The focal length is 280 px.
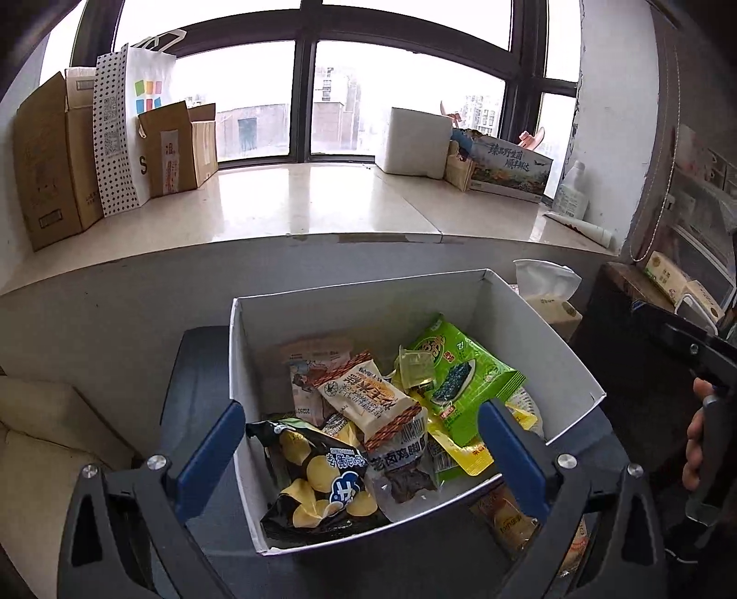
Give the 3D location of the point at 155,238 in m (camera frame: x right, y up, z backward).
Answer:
(-0.292, 0.113, -0.306)

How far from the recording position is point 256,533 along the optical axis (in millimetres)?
101

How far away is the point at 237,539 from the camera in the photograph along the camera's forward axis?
6.80 inches

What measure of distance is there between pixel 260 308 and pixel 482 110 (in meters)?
0.999

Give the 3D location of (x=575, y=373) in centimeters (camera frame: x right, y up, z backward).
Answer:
(20.1, -5.1, -21.0)

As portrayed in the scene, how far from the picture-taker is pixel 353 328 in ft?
0.973

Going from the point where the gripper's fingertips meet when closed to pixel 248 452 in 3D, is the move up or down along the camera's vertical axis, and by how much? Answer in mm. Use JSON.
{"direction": "down", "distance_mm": 51}

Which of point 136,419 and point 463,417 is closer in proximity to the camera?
point 463,417

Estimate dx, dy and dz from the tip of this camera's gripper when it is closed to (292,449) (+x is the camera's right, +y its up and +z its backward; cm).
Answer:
(-4.6, -4.9, -3.4)

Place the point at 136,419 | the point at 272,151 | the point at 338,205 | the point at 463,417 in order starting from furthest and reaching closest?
the point at 272,151 > the point at 136,419 > the point at 338,205 > the point at 463,417

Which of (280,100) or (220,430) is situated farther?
(280,100)

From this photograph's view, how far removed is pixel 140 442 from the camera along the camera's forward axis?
534mm

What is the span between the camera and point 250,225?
33.9cm

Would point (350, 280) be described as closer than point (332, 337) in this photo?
No

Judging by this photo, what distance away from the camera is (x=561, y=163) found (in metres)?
0.615

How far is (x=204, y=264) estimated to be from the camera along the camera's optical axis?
31.0 centimetres

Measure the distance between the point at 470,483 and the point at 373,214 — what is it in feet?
1.203

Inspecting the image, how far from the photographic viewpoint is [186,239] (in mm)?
302

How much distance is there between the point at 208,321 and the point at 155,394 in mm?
240

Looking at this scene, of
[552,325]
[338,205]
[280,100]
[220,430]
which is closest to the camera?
[220,430]

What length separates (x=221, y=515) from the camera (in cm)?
18.7

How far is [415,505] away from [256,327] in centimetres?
22.2

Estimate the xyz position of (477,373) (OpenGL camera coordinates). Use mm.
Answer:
(100, -48, -232)

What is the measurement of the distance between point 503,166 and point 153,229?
78.5 centimetres

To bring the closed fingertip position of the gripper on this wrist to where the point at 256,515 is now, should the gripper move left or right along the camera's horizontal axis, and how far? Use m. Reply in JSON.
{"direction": "left", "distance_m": 0.057}

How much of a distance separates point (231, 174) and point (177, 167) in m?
0.165

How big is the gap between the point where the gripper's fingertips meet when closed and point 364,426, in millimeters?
86
